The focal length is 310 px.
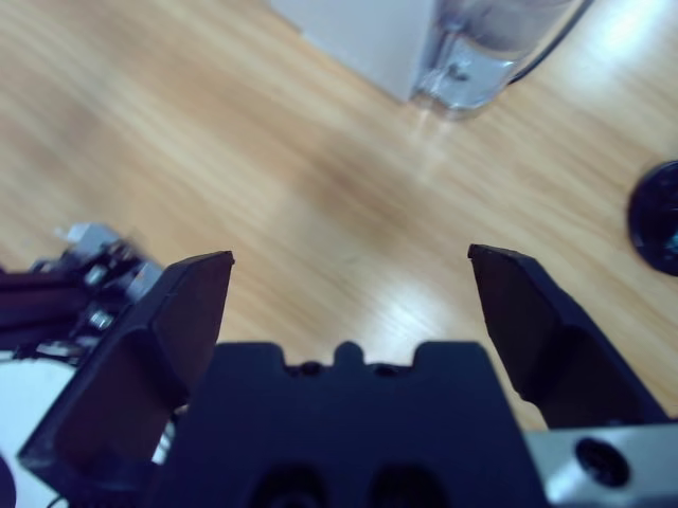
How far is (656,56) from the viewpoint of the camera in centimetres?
29.1

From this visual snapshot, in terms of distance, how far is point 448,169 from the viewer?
0.30 metres

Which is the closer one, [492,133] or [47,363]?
[492,133]

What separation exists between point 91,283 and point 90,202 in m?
0.10

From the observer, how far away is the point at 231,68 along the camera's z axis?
0.32 metres

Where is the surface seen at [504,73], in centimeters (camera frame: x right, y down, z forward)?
(11.9, -14.8, 23.6)

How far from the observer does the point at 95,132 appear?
324 millimetres

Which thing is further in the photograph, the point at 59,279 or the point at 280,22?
the point at 280,22

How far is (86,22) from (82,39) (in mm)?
20

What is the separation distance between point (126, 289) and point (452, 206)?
32.6 centimetres

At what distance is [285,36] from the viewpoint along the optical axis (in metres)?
0.31

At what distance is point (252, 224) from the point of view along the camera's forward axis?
31.6 cm

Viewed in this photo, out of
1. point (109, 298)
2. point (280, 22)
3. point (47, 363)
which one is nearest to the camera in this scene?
point (109, 298)

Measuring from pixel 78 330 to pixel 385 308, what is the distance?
27.8cm

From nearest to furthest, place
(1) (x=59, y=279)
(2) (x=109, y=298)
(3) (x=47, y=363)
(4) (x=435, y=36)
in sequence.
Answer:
(4) (x=435, y=36), (1) (x=59, y=279), (2) (x=109, y=298), (3) (x=47, y=363)

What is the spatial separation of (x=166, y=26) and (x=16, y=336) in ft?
1.05

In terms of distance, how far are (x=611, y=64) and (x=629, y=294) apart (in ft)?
0.73

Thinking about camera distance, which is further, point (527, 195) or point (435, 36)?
point (527, 195)

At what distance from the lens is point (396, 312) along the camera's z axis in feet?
1.02

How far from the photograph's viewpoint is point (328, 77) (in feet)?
1.02

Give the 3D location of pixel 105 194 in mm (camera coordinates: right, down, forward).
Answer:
(-251, -78, 324)

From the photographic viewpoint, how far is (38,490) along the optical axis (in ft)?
1.09

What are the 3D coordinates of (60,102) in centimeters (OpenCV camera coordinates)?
(-30.7, -17.9, 32.6)
